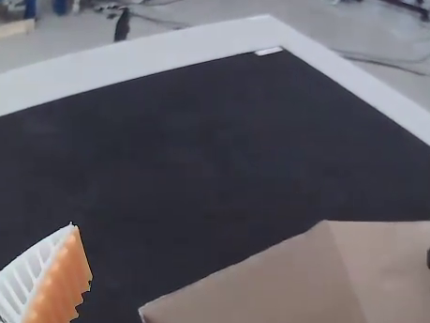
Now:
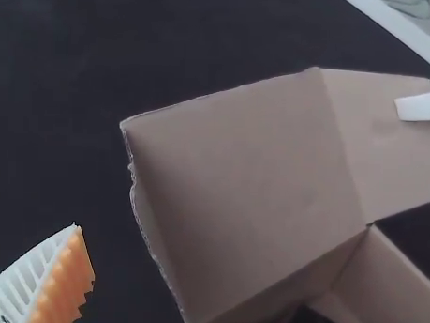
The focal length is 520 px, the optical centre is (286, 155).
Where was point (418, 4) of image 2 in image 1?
[425, 60]
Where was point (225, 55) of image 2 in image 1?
[234, 174]
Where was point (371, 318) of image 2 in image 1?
out of view
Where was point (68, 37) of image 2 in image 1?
[75, 163]
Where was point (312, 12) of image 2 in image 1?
[318, 111]
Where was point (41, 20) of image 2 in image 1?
[46, 144]
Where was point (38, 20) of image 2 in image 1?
[43, 144]
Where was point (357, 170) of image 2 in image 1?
[368, 316]
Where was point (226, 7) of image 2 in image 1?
[231, 117]
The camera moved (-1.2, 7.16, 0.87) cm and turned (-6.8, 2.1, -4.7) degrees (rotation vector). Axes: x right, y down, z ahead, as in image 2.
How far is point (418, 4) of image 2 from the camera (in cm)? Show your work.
Same point in image 1: (425, 60)
Lens distortion: too large to triangulate
Depth ≈ 341.7 cm
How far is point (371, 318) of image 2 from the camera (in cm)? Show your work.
Same point in image 1: out of view, so can't triangulate
Depth ≈ 42.1 cm
